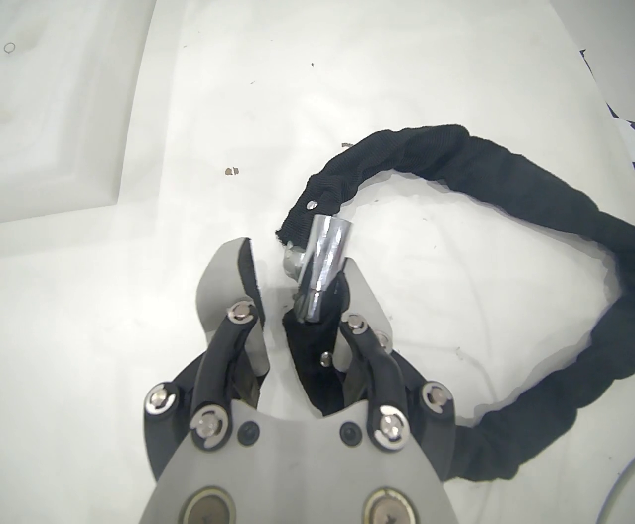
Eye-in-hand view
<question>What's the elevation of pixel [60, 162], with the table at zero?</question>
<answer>0.021 m</answer>
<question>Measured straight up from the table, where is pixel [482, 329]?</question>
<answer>0.000 m</answer>
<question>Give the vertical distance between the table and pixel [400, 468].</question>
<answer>0.068 m</answer>
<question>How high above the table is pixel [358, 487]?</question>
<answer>0.071 m</answer>
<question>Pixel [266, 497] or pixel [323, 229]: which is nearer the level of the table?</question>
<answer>Pixel [323, 229]</answer>
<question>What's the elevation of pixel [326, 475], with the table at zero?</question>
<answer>0.070 m</answer>
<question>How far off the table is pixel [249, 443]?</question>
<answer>0.066 m</answer>
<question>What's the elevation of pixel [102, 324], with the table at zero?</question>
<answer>0.000 m</answer>
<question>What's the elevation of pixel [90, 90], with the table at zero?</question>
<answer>0.015 m</answer>
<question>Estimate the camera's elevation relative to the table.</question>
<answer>0.128 m</answer>
